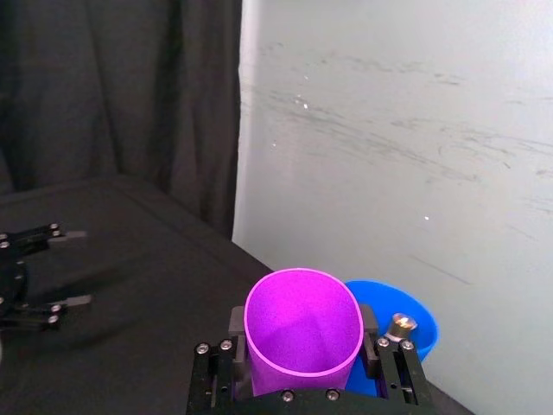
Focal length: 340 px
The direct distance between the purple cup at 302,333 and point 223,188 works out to 782 mm.
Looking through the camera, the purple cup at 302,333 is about 174 mm away.
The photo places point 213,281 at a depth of 489 mm.
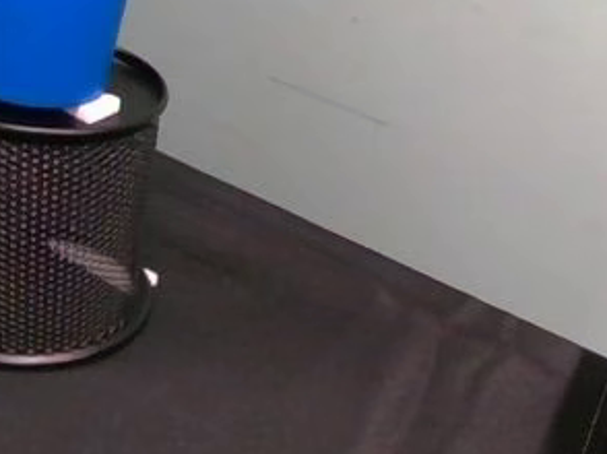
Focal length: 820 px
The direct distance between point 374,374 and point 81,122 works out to 161 mm.
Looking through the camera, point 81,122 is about 271 mm away.
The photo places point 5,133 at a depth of 260 mm.
